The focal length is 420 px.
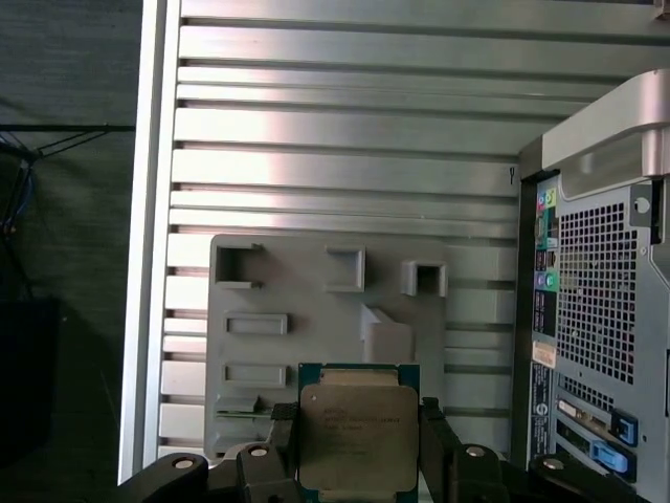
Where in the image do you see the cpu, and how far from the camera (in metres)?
(354, 432), 0.150 metres

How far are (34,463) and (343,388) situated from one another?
1505 millimetres

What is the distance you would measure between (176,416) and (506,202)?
1.211 ft

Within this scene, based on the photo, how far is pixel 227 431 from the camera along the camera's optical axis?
37.7 centimetres

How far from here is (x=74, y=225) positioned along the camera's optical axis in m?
1.256

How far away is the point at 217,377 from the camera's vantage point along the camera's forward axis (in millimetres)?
379

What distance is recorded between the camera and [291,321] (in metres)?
0.381

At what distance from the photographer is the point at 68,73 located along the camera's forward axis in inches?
50.49

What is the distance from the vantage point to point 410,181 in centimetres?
39.1

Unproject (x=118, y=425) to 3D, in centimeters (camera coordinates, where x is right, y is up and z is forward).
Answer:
(-63.8, -50.6, 122.5)

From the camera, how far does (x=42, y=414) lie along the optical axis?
1193 millimetres

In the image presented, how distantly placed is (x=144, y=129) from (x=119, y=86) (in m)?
1.086

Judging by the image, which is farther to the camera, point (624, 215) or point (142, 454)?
point (142, 454)

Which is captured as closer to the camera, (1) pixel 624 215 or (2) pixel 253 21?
(1) pixel 624 215

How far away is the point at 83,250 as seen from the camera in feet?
4.105

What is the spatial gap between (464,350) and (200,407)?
25.2 cm

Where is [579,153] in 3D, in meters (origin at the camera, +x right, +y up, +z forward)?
(0.170, 0.071, 0.285)
